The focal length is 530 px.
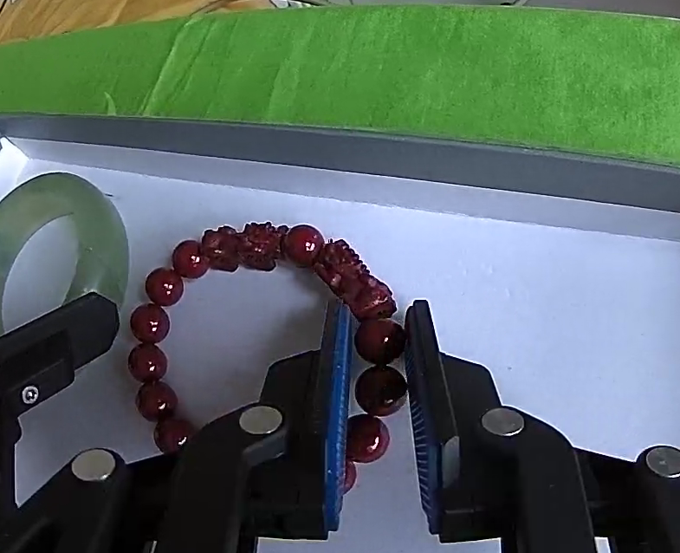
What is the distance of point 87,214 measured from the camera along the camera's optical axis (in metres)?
0.160

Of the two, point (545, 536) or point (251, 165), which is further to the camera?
point (251, 165)

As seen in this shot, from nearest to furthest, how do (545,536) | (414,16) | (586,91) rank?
(545,536) → (586,91) → (414,16)

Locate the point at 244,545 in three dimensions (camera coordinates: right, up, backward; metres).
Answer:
(-0.012, -0.035, -0.063)

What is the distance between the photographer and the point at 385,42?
0.174 m

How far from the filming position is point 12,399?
11.0cm

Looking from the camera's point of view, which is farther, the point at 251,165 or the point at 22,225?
the point at 22,225

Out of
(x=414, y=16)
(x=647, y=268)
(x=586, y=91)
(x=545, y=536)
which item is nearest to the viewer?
(x=545, y=536)

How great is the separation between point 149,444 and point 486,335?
99mm

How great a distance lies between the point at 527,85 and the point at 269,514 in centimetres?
14.0

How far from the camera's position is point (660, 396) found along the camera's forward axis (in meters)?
0.110

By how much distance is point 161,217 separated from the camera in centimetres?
16.8

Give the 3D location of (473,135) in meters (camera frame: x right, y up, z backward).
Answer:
(0.040, 0.041, -0.152)

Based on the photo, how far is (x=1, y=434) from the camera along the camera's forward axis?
3.98 inches

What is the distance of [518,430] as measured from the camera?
0.078m

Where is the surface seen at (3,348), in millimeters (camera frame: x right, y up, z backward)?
(-85, -22, -116)

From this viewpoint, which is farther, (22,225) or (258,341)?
(22,225)

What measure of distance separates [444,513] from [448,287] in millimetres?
73

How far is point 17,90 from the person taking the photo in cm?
23.8

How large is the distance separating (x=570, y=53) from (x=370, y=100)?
0.068 metres

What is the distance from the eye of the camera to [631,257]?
0.122 meters

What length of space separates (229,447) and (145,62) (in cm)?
18.9

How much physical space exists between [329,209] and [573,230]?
0.221ft
